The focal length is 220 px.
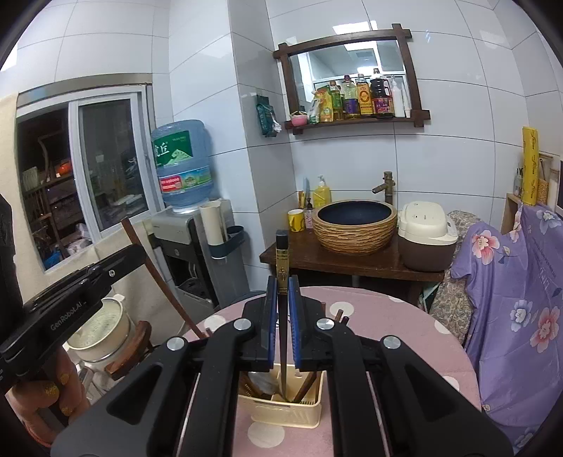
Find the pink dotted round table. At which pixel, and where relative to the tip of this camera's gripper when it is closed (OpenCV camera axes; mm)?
(387, 327), offset (275, 225, 343)

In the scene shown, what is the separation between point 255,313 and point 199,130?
0.952 meters

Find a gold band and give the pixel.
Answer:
[282, 267]

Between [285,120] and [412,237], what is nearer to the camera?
[412,237]

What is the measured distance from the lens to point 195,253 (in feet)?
2.824

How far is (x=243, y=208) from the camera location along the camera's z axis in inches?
39.88

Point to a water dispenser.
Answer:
[187, 225]

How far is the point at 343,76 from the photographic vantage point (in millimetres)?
840

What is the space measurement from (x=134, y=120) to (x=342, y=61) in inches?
44.96

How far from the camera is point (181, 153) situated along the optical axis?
79.6cm

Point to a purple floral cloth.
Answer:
(510,299)

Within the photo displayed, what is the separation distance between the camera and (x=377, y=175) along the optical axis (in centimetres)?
103.2

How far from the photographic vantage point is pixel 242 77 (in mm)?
790

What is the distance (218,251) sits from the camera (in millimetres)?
878

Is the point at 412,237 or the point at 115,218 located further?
the point at 115,218

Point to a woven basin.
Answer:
[355, 225]

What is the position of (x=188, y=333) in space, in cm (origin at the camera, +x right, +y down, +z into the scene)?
(-28.1, 31.9, 54.7)

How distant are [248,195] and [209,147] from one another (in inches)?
12.51

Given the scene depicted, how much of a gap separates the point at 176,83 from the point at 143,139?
1.240 feet

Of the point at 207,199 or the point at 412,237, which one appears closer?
the point at 412,237

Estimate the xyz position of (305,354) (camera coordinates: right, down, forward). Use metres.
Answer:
(0.009, 0.046, 0.068)

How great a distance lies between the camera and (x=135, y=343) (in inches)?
18.77
